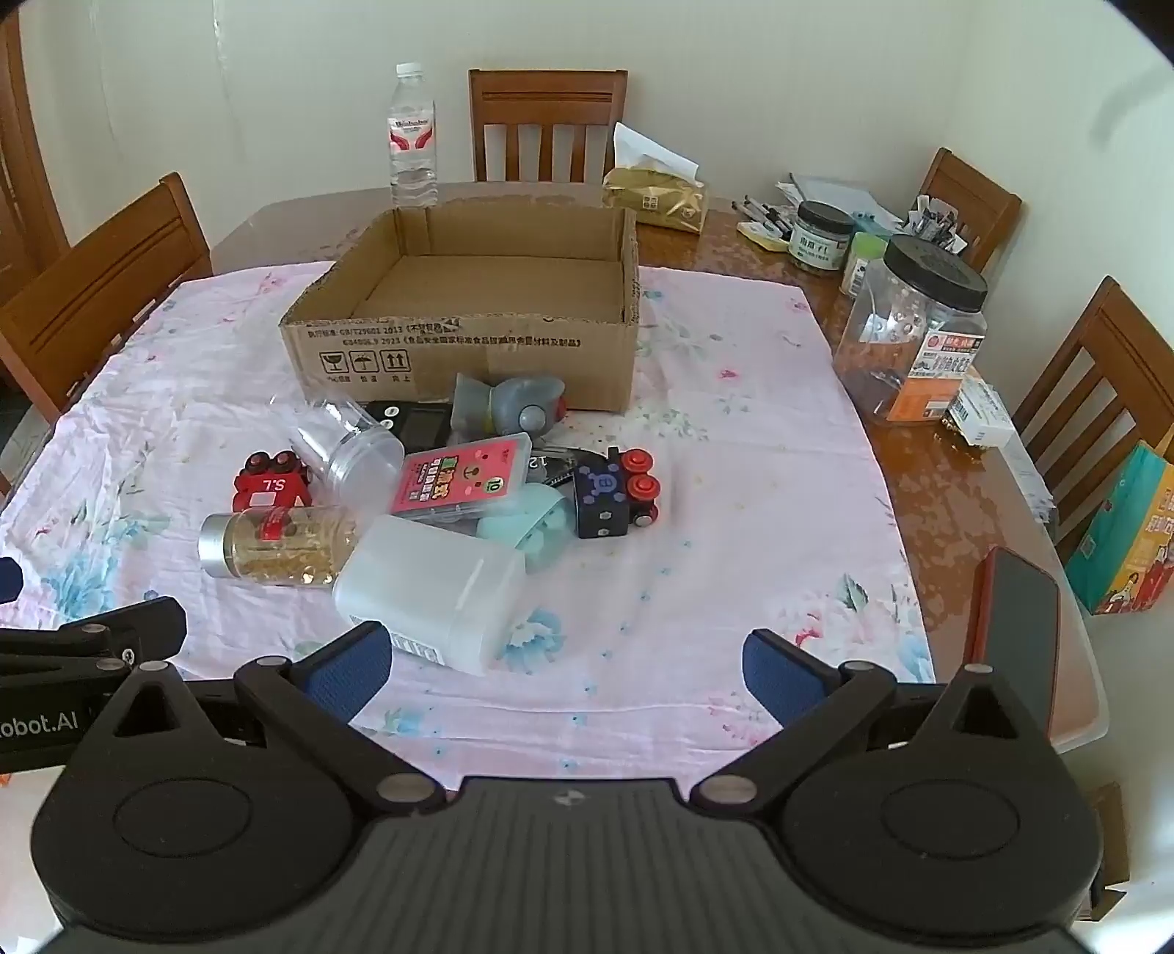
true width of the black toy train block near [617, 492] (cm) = 4.9
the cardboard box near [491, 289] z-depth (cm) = 48.2
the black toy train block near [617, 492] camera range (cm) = 30.8
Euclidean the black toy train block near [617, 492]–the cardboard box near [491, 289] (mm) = 279
